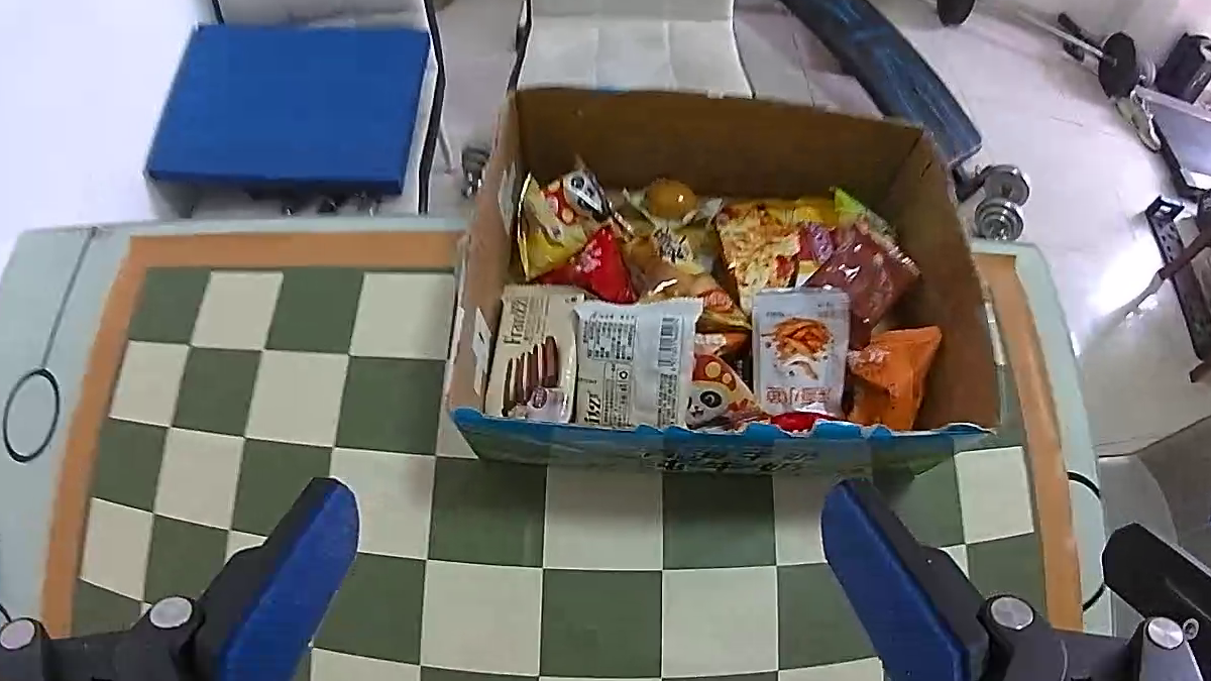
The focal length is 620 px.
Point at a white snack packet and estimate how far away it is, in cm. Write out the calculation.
Pixel: (635, 352)
Edges: (577, 361), (692, 364)
Size in the image = sqrt((692 - 577)**2 + (364 - 361)**2) = 115 px
Real size ~ 7.2 cm
Distance from the camera = focal length * real size / size in the image = 620 * 7.2 / 115 = 38.8 cm
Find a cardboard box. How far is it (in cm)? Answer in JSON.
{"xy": [725, 147], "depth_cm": 46.5}
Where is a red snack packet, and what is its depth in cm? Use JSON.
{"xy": [595, 265], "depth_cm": 43.8}
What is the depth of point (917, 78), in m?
1.44
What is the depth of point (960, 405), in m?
0.36
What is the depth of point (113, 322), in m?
0.46
